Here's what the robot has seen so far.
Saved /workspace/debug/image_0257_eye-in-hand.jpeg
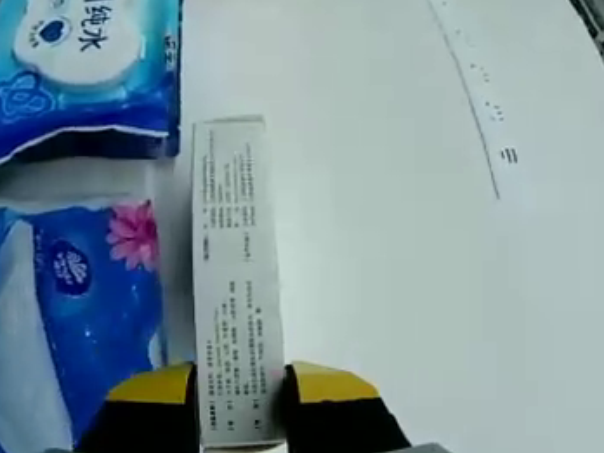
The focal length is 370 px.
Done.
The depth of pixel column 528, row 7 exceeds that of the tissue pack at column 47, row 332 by 332 millimeters.
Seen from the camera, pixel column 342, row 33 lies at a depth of 250 millimeters.
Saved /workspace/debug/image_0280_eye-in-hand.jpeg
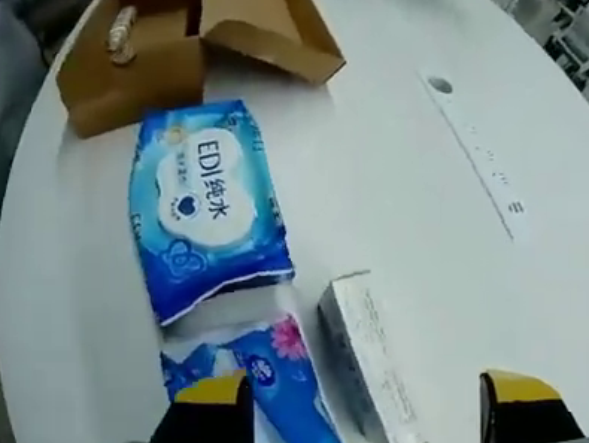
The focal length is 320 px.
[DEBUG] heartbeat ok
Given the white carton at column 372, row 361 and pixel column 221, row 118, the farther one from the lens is pixel column 221, row 118.
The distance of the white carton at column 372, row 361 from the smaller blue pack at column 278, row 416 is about 64 millimeters.
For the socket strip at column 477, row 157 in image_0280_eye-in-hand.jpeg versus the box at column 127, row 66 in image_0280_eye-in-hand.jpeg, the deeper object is the socket strip.
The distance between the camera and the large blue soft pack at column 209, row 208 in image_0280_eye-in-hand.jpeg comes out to 229 millimeters.
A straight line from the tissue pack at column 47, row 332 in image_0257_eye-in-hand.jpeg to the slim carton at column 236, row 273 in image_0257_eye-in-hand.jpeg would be 71 millimeters long.
